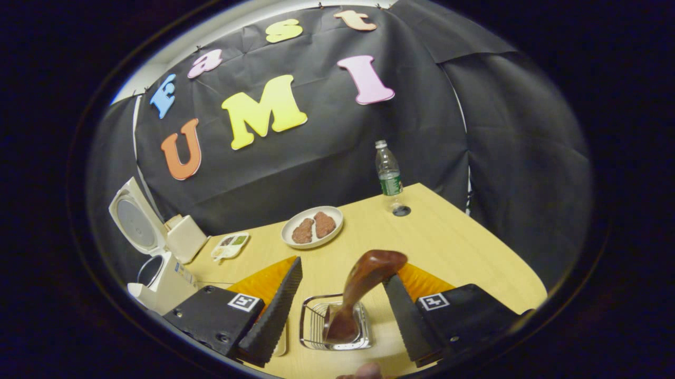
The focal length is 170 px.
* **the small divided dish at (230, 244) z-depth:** 20.6 inches.
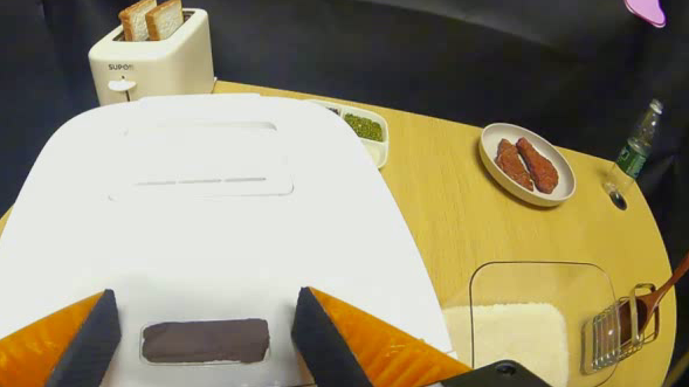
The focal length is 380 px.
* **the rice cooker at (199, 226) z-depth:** 6.9 inches.
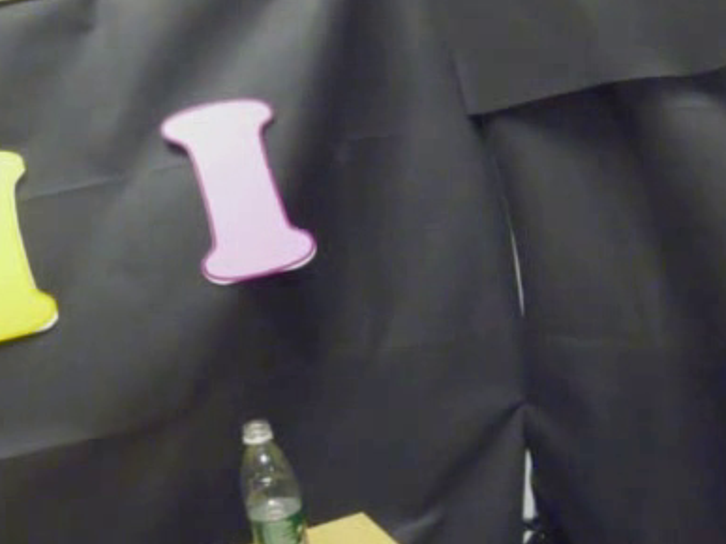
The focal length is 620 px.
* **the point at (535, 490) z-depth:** 40.7 inches.
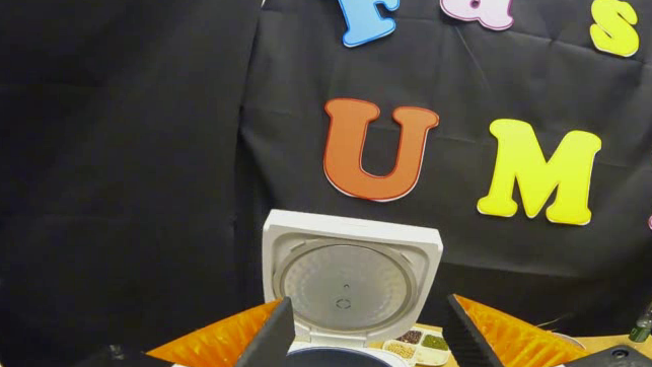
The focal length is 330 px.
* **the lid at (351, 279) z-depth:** 15.1 inches.
